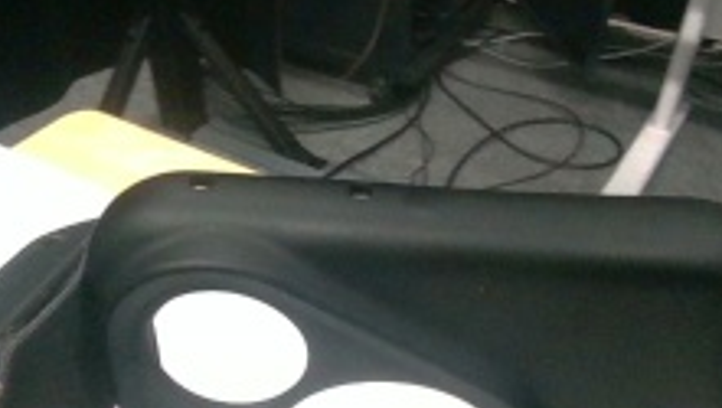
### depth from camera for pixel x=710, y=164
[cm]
160.1 centimetres

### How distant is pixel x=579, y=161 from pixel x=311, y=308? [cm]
161.4 centimetres

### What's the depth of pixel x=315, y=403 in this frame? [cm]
8.2 centimetres

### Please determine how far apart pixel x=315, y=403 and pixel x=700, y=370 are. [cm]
4.3 centimetres

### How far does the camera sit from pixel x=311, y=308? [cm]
7.5 centimetres

